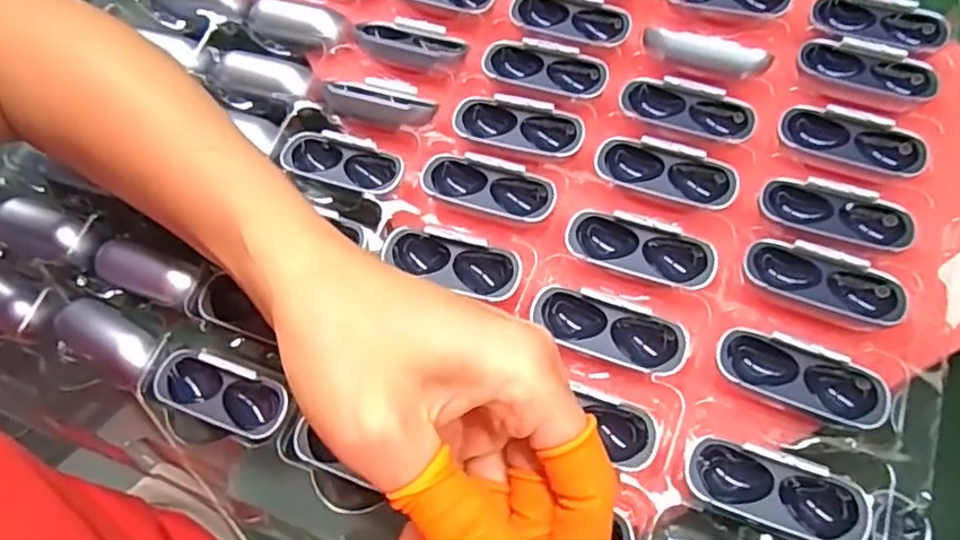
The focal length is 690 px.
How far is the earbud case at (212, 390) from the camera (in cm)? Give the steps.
Edge pixels: (160, 365), (283, 421)
True span ≈ 5.5 cm
Span in pixels = √((283 - 160)² + (421 - 365)²) = 135 px
Distance = focal length × true span / span in pixels = 690 × 5.5 / 135 = 28.1 cm
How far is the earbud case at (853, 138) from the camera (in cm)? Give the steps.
Edge pixels: (781, 120), (926, 163)
True span ≈ 6.6 cm
Span in pixels = √((926 - 781)² + (163 - 120)²) = 151 px
Distance = focal length × true span / span in pixels = 690 × 6.6 / 151 = 30.2 cm
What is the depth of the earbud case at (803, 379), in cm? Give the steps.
Edge pixels: (718, 349), (890, 411)
True span ≈ 6.7 cm
Span in pixels = √((890 - 718)² + (411 - 349)²) = 183 px
Distance = focal length × true span / span in pixels = 690 × 6.7 / 183 = 25.3 cm
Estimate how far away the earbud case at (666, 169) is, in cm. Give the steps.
Edge pixels: (597, 154), (736, 193)
True span ≈ 6.3 cm
Span in pixels = √((736 - 597)² + (193 - 154)²) = 144 px
Distance = focal length × true span / span in pixels = 690 × 6.3 / 144 = 30.2 cm
